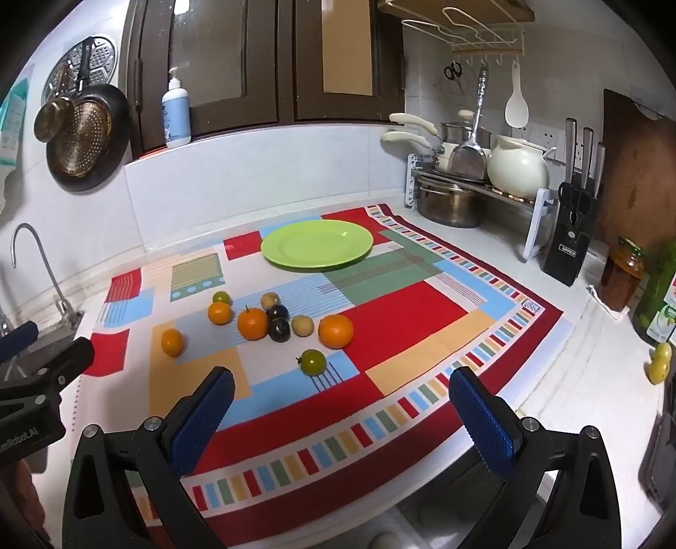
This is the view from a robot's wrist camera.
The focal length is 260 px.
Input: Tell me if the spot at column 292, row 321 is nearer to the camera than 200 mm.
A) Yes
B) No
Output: B
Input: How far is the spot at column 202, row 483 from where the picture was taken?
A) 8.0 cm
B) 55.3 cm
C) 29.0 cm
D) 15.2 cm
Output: D
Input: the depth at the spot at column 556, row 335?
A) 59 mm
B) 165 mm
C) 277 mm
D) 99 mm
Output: C
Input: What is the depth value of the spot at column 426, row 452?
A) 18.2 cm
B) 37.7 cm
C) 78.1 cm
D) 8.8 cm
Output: A
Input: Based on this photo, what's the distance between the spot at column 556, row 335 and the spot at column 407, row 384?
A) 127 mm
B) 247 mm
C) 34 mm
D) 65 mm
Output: B
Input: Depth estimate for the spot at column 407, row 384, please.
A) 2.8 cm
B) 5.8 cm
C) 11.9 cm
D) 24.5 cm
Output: D
